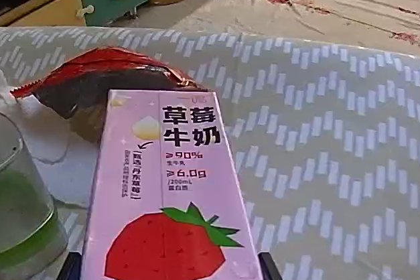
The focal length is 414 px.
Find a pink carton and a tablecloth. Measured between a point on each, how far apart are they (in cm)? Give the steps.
Pink carton: pixel (169, 220), depth: about 11.8 cm
Tablecloth: pixel (339, 153), depth: about 22.4 cm
Gap across the image: about 10.1 cm
Depth gap = 22.4 - 11.8 = 10.6 cm
Total distance = sqrt(gap across the image^2 + depth gap^2) = sqrt(10.1^2 + 10.6^2) = 14.6 cm
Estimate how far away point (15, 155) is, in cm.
16.1
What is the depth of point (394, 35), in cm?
138.4
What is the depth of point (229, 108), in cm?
26.1
